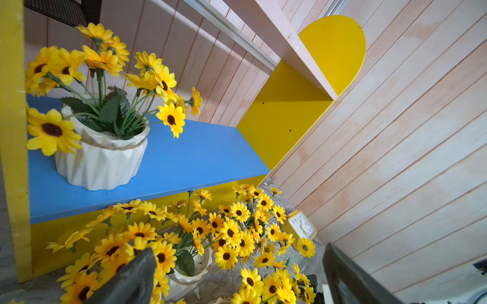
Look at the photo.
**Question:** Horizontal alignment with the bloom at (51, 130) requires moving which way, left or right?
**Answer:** Left

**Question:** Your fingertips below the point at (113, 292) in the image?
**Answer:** No

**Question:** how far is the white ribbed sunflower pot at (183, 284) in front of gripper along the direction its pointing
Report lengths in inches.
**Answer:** 3.4in

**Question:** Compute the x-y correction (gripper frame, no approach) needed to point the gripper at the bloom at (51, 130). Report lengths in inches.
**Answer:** 5.6in left and 1.8in up

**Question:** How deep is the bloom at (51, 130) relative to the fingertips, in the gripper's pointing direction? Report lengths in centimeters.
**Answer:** 6.0cm

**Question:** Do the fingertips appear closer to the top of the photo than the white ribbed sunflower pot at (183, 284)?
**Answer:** Yes

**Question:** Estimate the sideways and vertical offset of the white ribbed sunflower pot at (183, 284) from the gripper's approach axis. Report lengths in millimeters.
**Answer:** 85mm left and 195mm down

